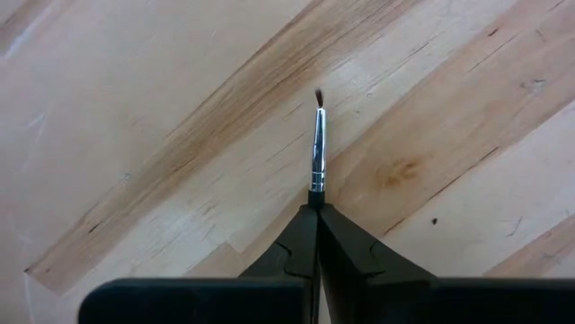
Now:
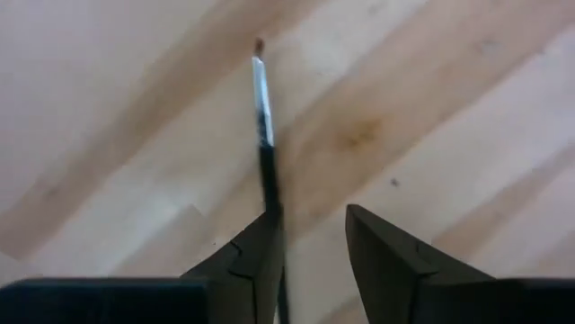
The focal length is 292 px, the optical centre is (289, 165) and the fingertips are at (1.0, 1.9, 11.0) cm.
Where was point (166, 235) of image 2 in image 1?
[199, 272]
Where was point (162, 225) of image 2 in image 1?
[195, 262]
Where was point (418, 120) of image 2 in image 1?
[459, 158]
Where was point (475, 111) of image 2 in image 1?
[519, 149]
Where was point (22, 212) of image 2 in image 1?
[64, 248]
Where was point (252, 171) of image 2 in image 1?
[288, 211]
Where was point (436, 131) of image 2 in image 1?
[477, 171]
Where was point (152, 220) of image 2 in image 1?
[186, 256]
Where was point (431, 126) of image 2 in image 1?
[473, 164]
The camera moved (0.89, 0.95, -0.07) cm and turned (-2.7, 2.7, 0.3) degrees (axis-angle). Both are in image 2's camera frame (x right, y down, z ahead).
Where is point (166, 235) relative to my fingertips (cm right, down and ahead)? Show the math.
Same point in image 1: (199, 272)
Lens distortion: small
Without the rotation = (199, 272) rotated by (2.7, -2.7, -0.3) degrees = (186, 259)
Parallax in y = 259 - 235 = 24 px
Pixels from centre = 259 - 165 = 94 px
Depth = (focal length · move down - pixels from centre · move ahead) / parallax = (292 · 0.95 - 94 · (-0.07)) / 24 = (277.4 - (-6.58)) / 24 = 283.98 / 24 = 11.8 cm
Right of the camera = (x - centre x) · depth / focal length = (166 - 289) · 11.8 / 292 = -5.0 cm
Down from the camera = (y - centre y) · depth / focal length = (235 - 165) · 11.8 / 292 = 2.8 cm
From the fingertips = (right, down, depth) - fingertips = (-5.0, 2.8, 11.8) - (1.0, 1.9, 11.0) = (-6.0, 0.9, 0.8) cm
Between the fingers? no
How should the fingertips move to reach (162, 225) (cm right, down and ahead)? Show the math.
Same point in image 1: (195, 262)
Lens distortion: small
Without the rotation = (195, 262) rotated by (2.7, -2.7, -0.3) degrees = (182, 249)
Parallax in y = 249 - 225 = 24 px
Pixels from centre = 249 - 165 = 84 px
Depth = (focal length · move down - pixels from centre · move ahead) / parallax = (292 · 0.95 - 84 · (-0.07)) / 24 = (277.4 - (-5.88)) / 24 = 283.28 / 24 = 11.8 cm
Right of the camera = (x - centre x) · depth / focal length = (162 - 289) · 11.8 / 292 = -5.1 cm
Down from the camera = (y - centre y) · depth / focal length = (225 - 165) · 11.8 / 292 = 2.4 cm
From the fingertips = (right, down, depth) - fingertips = (-5.1, 2.4, 11.8) - (1.0, 1.9, 11.0) = (-6.1, 0.5, 0.8) cm
Between the fingers? no
